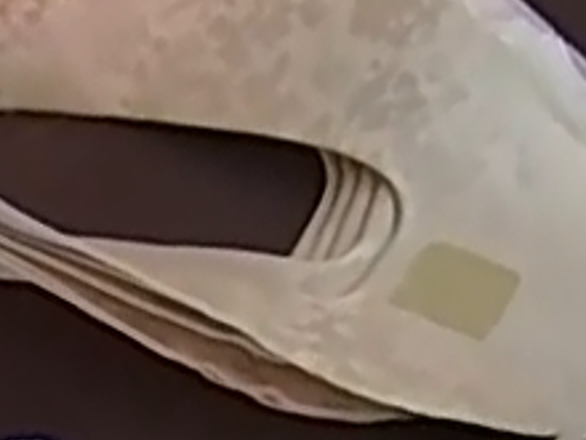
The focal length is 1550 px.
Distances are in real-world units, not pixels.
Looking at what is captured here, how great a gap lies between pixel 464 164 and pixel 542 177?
0.023 m

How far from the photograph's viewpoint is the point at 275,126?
48.6 centimetres

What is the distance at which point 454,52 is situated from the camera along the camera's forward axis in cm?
47.5

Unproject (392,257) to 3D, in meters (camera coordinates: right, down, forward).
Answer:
(0.029, 0.011, 0.452)

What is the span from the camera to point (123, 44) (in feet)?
1.667

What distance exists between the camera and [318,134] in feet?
1.584

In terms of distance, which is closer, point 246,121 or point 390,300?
point 390,300

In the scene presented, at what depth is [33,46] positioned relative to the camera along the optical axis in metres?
0.508

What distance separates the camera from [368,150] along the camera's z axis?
47.9 centimetres

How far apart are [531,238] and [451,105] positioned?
0.155ft

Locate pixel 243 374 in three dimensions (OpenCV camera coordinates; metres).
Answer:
(-0.013, 0.041, 0.414)

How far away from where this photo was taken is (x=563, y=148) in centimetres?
46.7

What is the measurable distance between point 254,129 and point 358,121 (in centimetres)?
3.4

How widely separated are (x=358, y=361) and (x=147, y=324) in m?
0.057

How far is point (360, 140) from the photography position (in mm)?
479

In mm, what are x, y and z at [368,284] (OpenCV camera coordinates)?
(22, 18, 443)

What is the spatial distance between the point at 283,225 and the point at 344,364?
8.5 centimetres

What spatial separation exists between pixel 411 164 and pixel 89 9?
116 mm

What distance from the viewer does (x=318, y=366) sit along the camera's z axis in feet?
1.277
